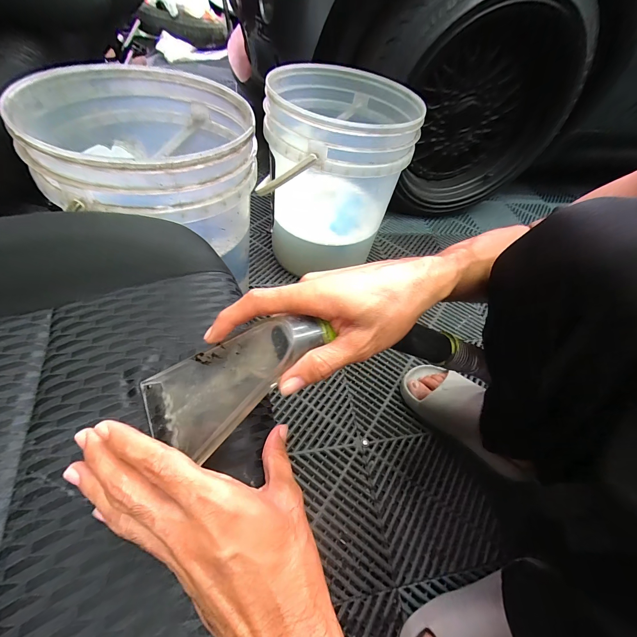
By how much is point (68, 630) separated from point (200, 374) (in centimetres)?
16.1

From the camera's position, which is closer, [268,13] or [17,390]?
[17,390]

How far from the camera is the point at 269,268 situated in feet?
2.61

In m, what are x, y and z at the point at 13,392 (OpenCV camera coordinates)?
(-0.256, 0.062, 0.254)

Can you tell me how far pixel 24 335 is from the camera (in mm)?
280

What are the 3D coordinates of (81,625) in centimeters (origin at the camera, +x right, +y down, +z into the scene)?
(-14.0, 18.2, 18.0)

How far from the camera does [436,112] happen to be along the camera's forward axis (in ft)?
2.72

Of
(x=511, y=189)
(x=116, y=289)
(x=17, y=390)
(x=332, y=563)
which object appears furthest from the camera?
(x=511, y=189)

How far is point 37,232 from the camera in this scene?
11.91 inches

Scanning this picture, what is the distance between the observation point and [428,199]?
0.98 m

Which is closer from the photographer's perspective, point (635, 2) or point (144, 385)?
point (144, 385)

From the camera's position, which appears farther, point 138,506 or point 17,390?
point 17,390

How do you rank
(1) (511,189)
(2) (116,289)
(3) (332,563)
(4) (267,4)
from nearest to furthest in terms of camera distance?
1. (2) (116,289)
2. (3) (332,563)
3. (4) (267,4)
4. (1) (511,189)

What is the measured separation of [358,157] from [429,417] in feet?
1.60

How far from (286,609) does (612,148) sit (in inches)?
62.32

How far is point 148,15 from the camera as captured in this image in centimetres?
151.9

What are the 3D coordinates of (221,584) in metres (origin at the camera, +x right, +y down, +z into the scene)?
(-0.051, 0.141, 0.161)

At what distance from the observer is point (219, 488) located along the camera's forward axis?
0.17 m

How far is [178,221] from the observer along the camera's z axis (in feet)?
1.28

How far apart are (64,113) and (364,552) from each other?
0.80 m

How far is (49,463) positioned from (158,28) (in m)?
2.20

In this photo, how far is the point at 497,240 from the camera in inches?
12.83

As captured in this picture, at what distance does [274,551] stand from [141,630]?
0.10 m
